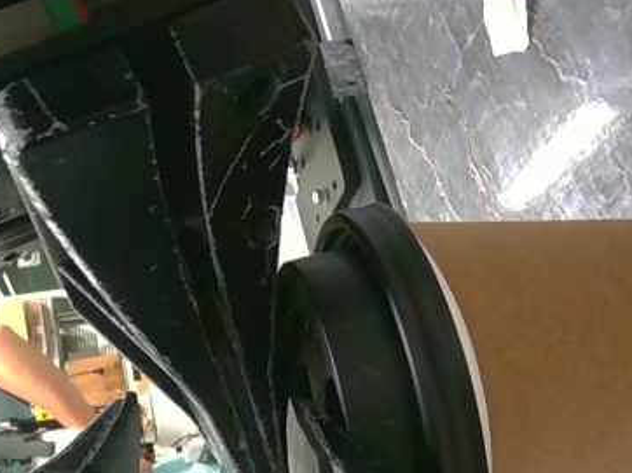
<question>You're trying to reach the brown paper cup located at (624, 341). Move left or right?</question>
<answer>right</answer>
